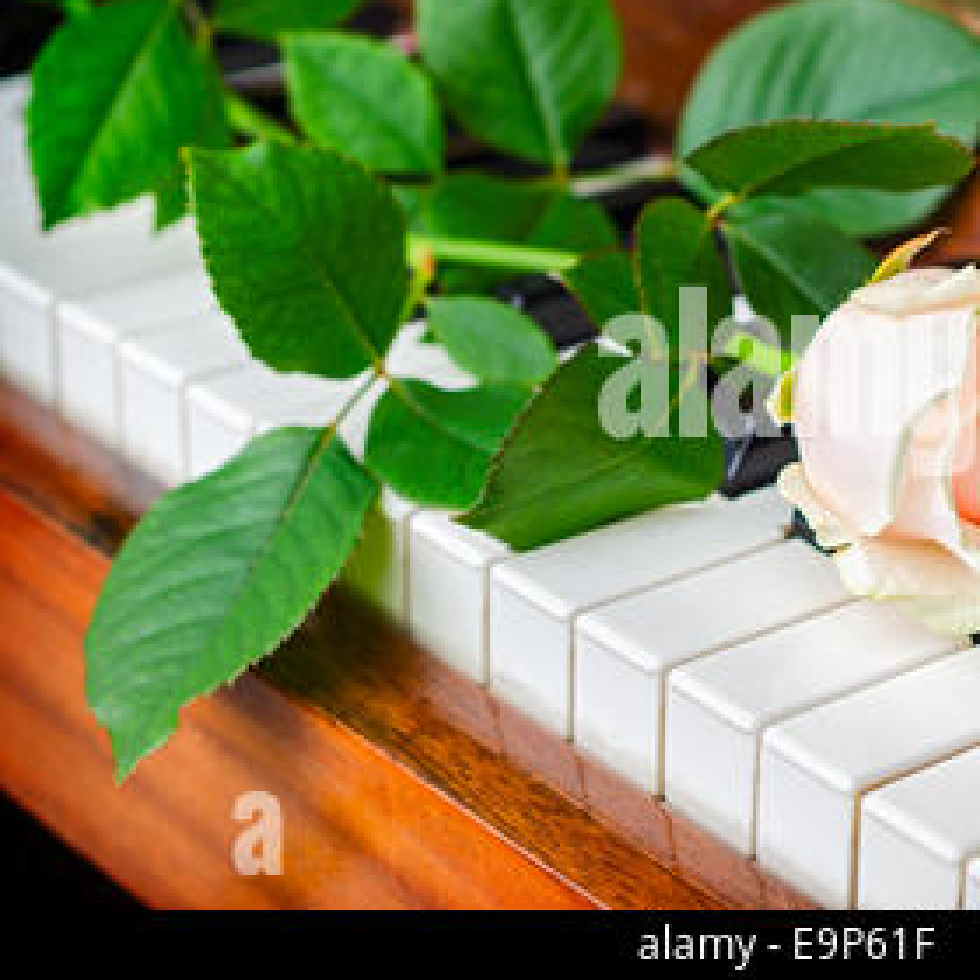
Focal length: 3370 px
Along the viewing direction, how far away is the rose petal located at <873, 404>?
54.6 centimetres

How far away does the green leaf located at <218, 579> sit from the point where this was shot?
60.8 centimetres

